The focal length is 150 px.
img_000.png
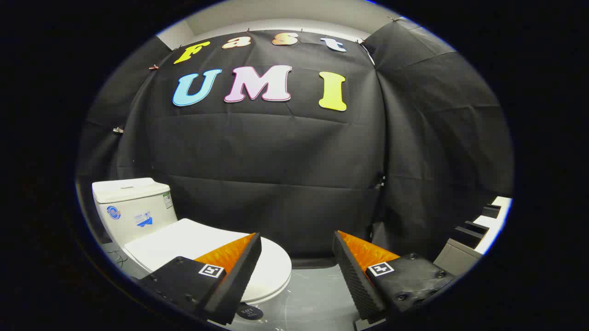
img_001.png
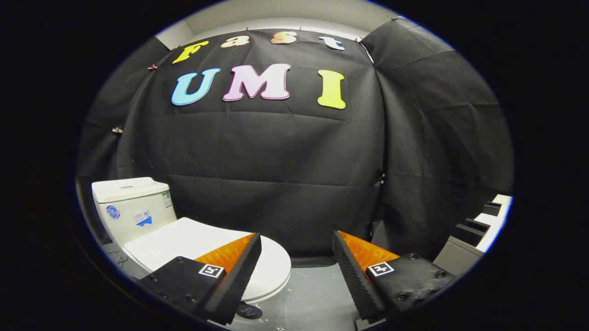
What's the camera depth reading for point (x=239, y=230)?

700 millimetres

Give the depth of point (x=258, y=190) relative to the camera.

707 millimetres

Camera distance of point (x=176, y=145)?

623 millimetres

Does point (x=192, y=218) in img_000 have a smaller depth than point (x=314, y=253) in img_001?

Yes

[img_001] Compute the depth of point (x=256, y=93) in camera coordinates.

684 millimetres

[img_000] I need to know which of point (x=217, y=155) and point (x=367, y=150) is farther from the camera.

Point (x=367, y=150)

